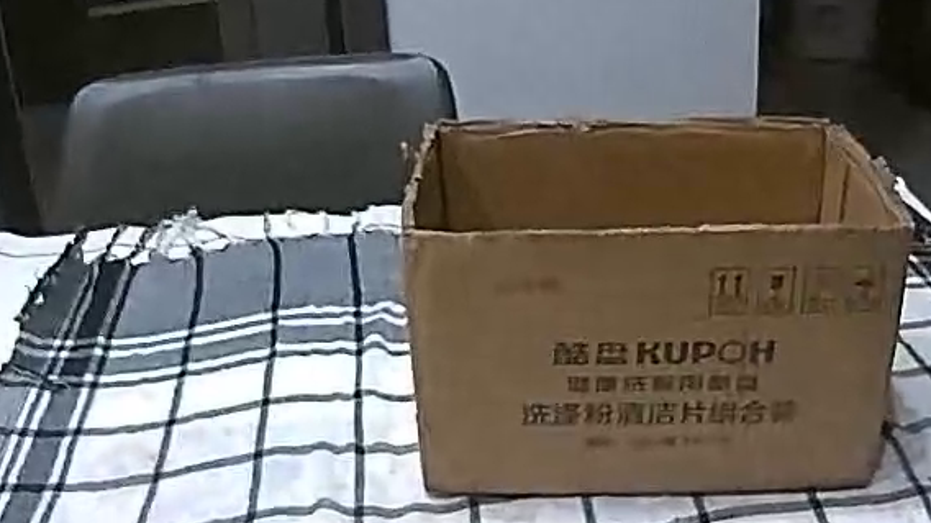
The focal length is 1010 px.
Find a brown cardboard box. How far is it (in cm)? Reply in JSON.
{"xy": [630, 307], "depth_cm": 44.6}
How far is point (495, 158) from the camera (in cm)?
57.0
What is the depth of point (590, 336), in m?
0.455
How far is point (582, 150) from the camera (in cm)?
56.2
